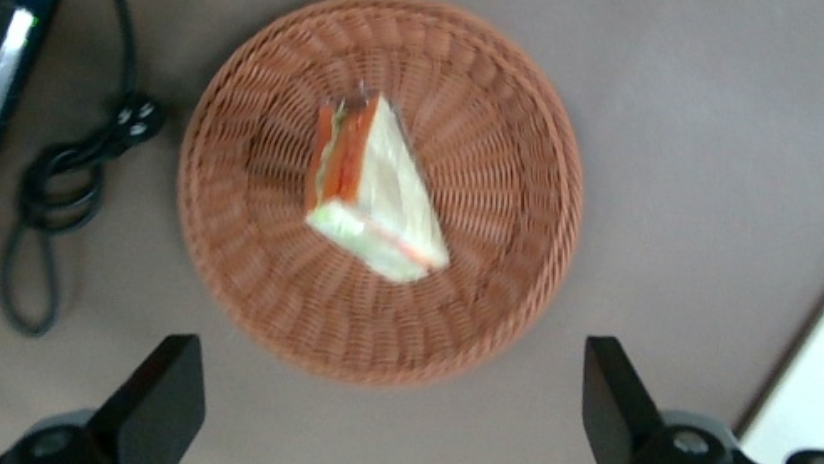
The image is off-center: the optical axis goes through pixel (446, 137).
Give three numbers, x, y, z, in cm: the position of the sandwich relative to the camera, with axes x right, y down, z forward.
(-4.7, 3.6, 40.4)
